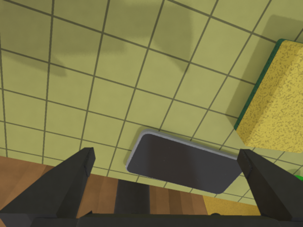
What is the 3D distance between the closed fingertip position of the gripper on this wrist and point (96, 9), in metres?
0.128

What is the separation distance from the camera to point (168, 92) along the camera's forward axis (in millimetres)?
199

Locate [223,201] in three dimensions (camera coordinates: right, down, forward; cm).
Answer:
(62.4, 76.3, 168.6)

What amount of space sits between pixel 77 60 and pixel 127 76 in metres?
0.047

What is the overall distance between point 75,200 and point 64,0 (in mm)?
148

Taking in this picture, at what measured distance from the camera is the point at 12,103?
0.200 m

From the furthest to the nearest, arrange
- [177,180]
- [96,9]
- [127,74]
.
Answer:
1. [177,180]
2. [127,74]
3. [96,9]

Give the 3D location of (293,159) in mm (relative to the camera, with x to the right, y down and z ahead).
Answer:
(187, 61, 257)

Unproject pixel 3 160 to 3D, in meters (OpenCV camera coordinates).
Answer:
(-0.446, 0.143, 0.589)

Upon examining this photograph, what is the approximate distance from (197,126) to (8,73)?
0.198m

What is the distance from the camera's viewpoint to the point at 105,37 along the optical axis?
16.9cm

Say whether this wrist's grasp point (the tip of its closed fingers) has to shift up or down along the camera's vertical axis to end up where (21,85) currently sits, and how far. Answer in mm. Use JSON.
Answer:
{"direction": "up", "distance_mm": 57}

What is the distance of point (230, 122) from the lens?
222 mm

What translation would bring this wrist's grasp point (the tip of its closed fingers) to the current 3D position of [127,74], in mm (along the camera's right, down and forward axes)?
(-34, -68, 39)

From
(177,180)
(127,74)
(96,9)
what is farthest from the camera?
(177,180)

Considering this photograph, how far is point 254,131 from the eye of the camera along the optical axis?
0.189 m

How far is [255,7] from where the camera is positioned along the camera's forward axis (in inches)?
6.31

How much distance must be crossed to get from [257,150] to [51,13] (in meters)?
0.265

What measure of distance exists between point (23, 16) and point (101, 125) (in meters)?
0.120

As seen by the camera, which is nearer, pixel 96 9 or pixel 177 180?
pixel 96 9

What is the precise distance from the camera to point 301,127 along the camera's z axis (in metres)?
0.187

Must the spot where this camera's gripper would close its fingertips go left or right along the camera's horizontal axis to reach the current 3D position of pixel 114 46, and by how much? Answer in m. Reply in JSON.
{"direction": "left", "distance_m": 0.044}

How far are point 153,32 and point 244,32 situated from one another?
80 mm

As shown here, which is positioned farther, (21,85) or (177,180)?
(177,180)

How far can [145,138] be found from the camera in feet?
0.722

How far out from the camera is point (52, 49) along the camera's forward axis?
6.80 inches
